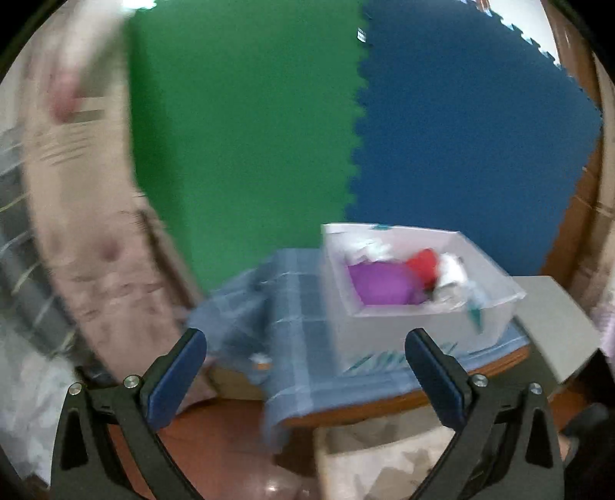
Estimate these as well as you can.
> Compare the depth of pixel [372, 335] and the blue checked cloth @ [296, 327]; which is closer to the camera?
Pixel [372, 335].
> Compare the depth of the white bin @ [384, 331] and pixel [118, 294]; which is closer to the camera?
The white bin @ [384, 331].
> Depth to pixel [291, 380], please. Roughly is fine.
~27 centimetres.
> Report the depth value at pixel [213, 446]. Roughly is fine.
~51 centimetres.
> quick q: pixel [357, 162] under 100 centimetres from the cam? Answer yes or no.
Yes.
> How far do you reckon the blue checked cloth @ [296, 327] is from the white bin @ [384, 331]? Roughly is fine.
~15 centimetres.
